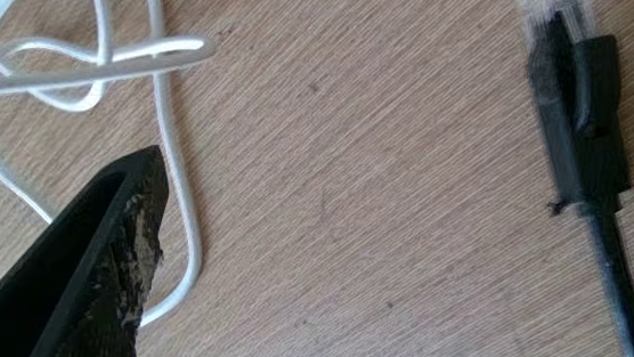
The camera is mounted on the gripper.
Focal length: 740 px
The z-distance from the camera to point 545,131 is 12.9 cm.
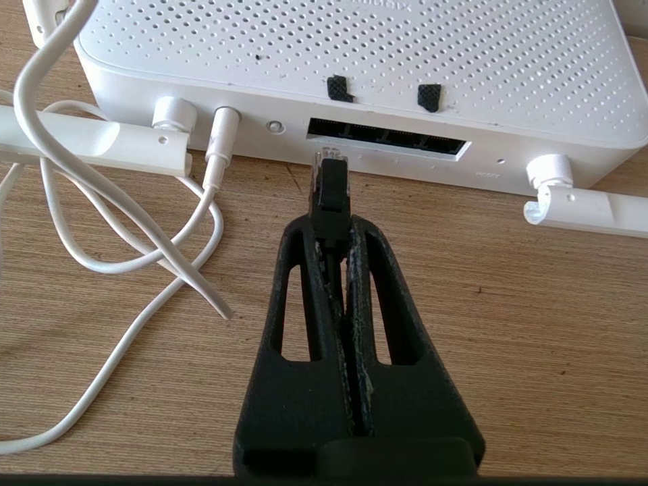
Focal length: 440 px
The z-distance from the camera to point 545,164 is 15.8 cm.
